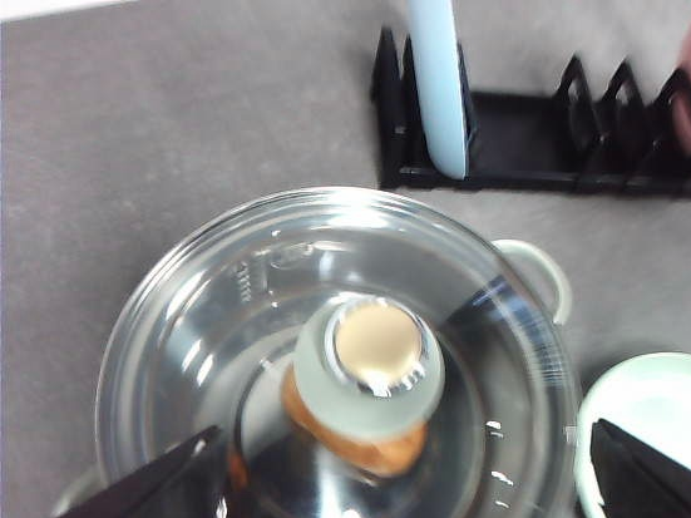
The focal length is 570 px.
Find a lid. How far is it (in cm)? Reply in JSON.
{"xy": [310, 502], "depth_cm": 37.1}
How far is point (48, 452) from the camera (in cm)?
37.9
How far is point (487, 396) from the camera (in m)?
0.400
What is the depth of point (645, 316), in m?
0.534
